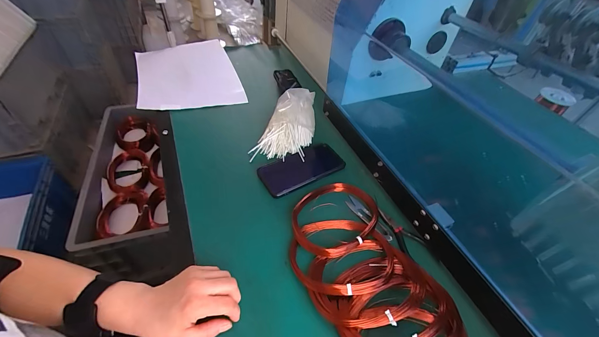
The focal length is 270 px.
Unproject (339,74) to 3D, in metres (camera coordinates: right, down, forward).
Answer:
(0.101, -0.235, 0.662)

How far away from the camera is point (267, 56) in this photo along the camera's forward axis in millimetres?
826

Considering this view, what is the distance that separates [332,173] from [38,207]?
4.017 ft

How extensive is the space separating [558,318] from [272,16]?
2.305 meters

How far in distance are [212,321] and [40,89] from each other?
1.564 m

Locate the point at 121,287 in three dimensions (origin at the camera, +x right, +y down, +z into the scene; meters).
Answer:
(-0.215, 0.144, 0.322)

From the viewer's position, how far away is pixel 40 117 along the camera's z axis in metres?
1.189

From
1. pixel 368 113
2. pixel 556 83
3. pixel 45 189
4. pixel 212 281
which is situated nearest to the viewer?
pixel 212 281

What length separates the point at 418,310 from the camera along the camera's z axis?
0.355 metres

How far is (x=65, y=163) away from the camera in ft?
4.593

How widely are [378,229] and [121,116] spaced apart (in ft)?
3.436

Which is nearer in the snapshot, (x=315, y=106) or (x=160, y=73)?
(x=315, y=106)

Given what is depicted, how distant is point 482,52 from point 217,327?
1.133 m

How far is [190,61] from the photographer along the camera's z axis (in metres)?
0.785

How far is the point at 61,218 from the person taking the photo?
4.059ft

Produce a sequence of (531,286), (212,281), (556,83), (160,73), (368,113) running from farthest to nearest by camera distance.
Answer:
(556,83)
(160,73)
(368,113)
(531,286)
(212,281)

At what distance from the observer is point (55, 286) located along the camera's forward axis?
0.982 feet

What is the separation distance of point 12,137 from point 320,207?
1369 millimetres

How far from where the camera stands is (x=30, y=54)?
131.8 cm

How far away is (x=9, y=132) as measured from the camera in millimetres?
1065

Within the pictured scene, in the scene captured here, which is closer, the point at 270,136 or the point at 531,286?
the point at 531,286

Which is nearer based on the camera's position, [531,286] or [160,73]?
[531,286]

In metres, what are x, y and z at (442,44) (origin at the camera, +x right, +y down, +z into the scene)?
(0.369, -0.320, 0.685)
